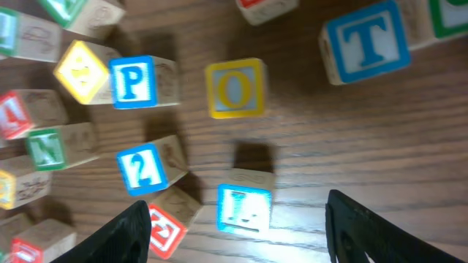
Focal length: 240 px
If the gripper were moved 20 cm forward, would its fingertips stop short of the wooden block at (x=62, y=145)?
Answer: no
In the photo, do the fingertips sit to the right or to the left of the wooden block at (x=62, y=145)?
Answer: right
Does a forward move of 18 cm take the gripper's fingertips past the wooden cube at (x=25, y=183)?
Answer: yes
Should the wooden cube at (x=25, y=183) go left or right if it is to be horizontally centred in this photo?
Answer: right
